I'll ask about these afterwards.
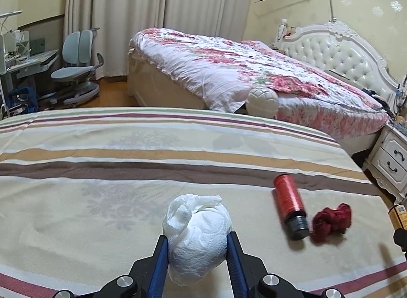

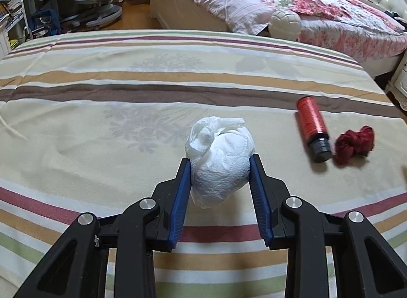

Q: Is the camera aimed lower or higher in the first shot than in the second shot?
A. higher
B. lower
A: A. higher
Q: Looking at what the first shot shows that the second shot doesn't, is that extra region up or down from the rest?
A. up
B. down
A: A. up
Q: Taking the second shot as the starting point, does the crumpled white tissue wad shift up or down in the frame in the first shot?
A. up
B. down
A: B. down
